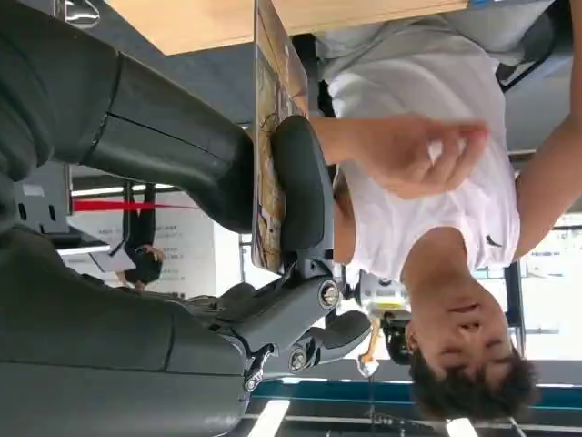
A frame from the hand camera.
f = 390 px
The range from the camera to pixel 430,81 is 786 mm.
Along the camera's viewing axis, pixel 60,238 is 1142 mm out.
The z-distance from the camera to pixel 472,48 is 818 mm.
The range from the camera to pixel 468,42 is 817 mm.
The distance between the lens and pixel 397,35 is 809 mm.
